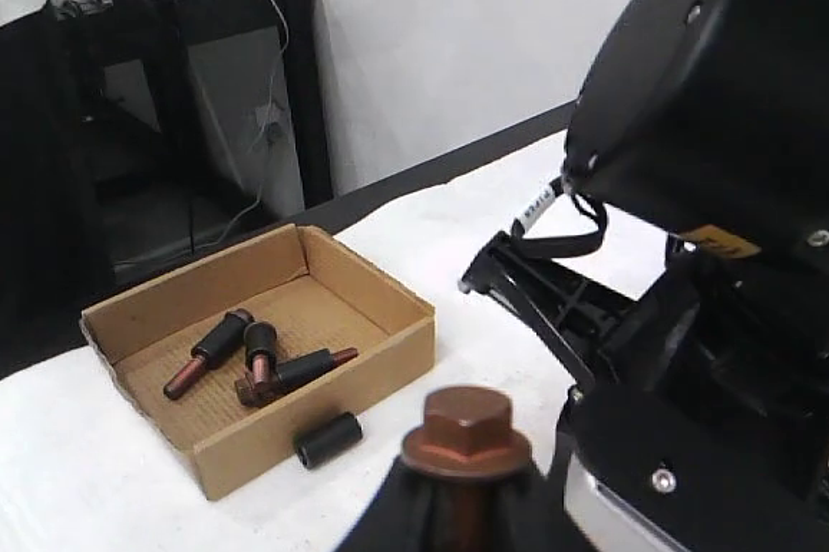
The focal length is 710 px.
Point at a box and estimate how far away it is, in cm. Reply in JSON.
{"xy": [299, 280], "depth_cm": 51.5}
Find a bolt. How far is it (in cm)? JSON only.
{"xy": [663, 481], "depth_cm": 14.9}
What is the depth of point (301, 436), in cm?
37.8
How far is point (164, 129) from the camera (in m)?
2.105
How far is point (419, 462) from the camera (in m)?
0.101
